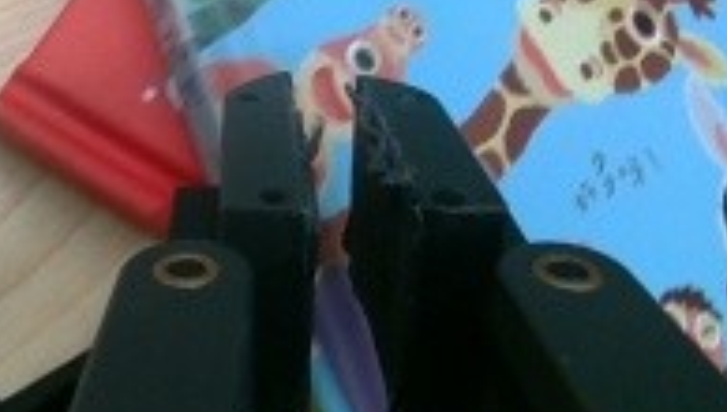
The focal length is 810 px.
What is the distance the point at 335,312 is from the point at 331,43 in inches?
1.66

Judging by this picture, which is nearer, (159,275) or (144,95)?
(159,275)

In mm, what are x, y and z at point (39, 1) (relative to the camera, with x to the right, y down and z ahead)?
(-51, -32, 119)

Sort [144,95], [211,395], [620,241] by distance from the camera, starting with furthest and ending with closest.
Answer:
[620,241]
[144,95]
[211,395]

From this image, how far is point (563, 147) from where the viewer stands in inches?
5.45

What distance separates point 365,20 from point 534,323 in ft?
0.22

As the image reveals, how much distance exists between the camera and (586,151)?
14.1cm

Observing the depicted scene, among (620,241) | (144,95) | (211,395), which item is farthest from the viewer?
(620,241)

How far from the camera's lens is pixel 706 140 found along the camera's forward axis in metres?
0.16

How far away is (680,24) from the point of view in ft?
0.52

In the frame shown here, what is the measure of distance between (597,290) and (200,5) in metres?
0.07

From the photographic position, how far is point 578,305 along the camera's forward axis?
0.07m

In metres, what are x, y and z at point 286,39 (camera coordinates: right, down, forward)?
(-0.011, -0.024, 0.116)

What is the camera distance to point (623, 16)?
0.15 meters

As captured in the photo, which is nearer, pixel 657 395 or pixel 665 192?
pixel 657 395

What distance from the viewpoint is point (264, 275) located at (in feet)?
0.25

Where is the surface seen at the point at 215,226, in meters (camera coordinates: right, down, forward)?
(-0.016, 0.002, 0.086)

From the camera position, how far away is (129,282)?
6.7 centimetres

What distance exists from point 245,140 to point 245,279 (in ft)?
0.07

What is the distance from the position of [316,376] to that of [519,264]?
0.04 meters

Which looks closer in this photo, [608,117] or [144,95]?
[144,95]

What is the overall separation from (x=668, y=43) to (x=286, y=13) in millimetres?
77

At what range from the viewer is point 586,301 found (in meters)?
0.07
